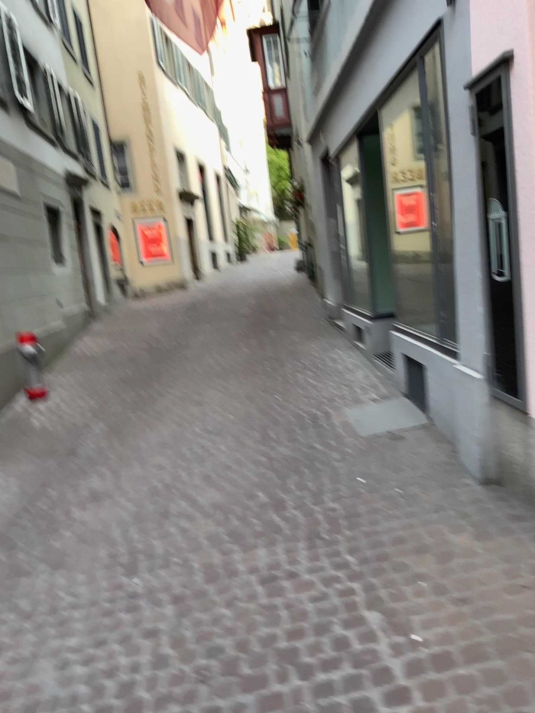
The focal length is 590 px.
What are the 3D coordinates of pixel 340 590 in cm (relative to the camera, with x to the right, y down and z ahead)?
(30, 101, 252)

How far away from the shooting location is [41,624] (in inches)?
109

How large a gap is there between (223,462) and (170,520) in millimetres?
780

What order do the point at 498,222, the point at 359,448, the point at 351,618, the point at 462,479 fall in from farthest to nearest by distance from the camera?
the point at 359,448 → the point at 462,479 → the point at 498,222 → the point at 351,618

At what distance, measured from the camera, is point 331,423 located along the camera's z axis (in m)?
4.57

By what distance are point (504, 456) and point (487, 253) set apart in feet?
3.39

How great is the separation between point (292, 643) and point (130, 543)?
1.36 metres

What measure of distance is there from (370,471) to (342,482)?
20 cm

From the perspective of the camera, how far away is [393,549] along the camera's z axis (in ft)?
9.02

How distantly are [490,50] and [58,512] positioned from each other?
3.60 metres

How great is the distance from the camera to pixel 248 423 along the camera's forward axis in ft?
16.1

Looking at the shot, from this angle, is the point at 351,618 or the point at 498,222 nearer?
the point at 351,618

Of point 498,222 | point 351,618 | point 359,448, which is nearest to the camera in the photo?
point 351,618

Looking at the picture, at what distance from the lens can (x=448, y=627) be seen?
2182 mm

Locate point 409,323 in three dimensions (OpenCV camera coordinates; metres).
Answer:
(1.17, -0.26, 4.93)

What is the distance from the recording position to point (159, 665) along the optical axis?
2295 millimetres

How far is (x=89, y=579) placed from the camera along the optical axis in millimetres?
3045

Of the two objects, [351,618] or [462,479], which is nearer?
[351,618]

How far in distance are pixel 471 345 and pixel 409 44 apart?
2.02 meters

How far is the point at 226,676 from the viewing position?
2.17 m

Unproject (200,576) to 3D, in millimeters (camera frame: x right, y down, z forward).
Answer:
(-327, 1068, 2848)

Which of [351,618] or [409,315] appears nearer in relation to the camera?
[351,618]

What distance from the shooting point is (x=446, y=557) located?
8.53 ft
